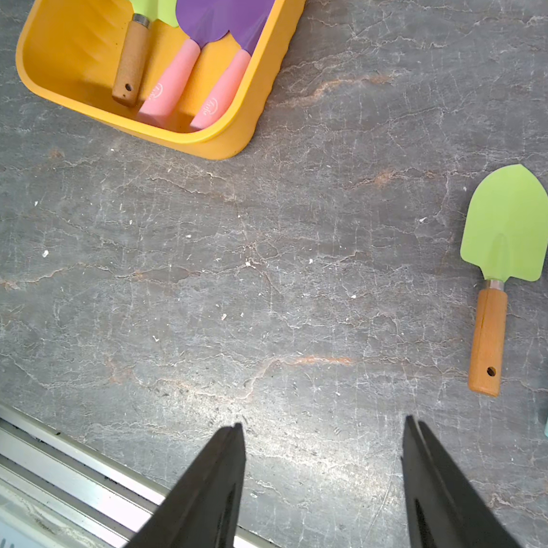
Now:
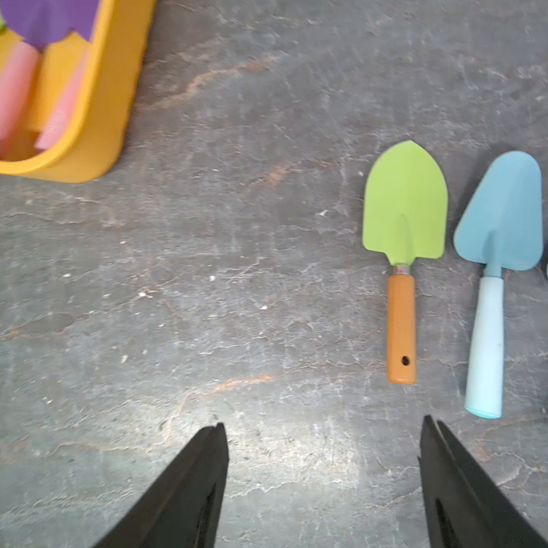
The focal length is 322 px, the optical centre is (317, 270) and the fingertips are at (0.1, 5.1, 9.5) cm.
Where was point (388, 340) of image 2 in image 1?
[474, 349]
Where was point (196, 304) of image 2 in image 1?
[292, 281]
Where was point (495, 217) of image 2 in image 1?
out of view
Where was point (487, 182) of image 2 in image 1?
out of view
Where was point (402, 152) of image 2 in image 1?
[510, 175]
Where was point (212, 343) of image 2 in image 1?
[302, 319]
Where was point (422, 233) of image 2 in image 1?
[519, 254]
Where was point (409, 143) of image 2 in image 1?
[518, 166]
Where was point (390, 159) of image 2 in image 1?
[497, 180]
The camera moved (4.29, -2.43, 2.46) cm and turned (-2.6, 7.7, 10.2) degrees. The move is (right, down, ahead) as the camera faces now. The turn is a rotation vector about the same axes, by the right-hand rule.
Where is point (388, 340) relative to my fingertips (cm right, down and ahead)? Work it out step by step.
Match in image 1: (474, 349)
Lens distortion: small
With the camera's turn undone = (474, 349) rotated by (2.6, -7.7, -10.2) degrees = (432, 306)
Parallax in x = 432 − 388 = 44 px
Pixels from centre = 432 − 317 = 115 px
Depth = (focal length × move right − pixels from centre × move ahead) ÷ parallax = (322 × 4.29 − 115 × 2.46) ÷ 44 = (1381.38 − 282.9) ÷ 44 = 1098.48 ÷ 44 = 25.0 cm
Right of the camera ≈ 5.5 cm
Down from the camera ≈ 5.1 cm
Offset = (right, down, depth) − fingertips = (5.5, 5.1, 25.0) − (0.1, 5.1, 9.5) = (5.4, 0.0, 15.5) cm
Between the fingers? no
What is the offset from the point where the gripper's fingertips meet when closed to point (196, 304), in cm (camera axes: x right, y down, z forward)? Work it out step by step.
Match in image 1: (292, 281)
Lens distortion: small
With the camera's turn undone = (292, 281) rotated by (2.6, -7.7, -10.2) degrees = (249, 275)
Parallax in x = 249 − 196 = 53 px
Pixels from centre = 249 − 317 = -68 px
Depth = (focal length × move right − pixels from centre × move ahead) ÷ parallax = (322 × 4.29 − (-68) × 2.46) ÷ 53 = (1381.38 − (-167.28)) ÷ 53 = 1548.66 ÷ 53 = 29.2 cm
Right of the camera ≈ -11.0 cm
Down from the camera ≈ 2.9 cm
Offset = (right, down, depth) − fingertips = (-11.0, 2.9, 29.2) − (0.1, 5.1, 9.5) = (-11.1, -2.2, 19.7) cm
Between the fingers? no
